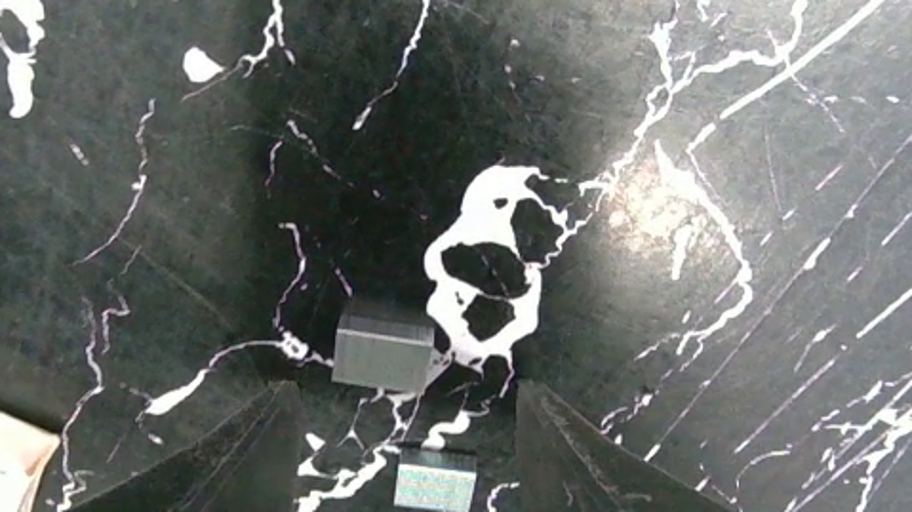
Q1. Along the gripper's forward direction, how far do the fingertips have left to the staples near (385, 351) (m)?
A1. 0.006

Q2. Is the robot's tool lined up with the staples near (385, 351), allowing 0.02 metres of error? True or false?
A2. true

